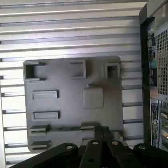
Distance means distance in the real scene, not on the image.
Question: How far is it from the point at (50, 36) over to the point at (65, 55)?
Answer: 56 millimeters.

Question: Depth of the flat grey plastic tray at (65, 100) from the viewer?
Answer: 356 millimeters.

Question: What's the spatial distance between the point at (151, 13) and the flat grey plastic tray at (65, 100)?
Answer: 246 millimeters.

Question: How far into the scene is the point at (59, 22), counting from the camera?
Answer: 364 millimeters.

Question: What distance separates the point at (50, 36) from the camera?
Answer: 365 millimeters.

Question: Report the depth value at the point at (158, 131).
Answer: 343 millimeters.

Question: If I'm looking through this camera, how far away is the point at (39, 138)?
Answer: 361 millimeters.

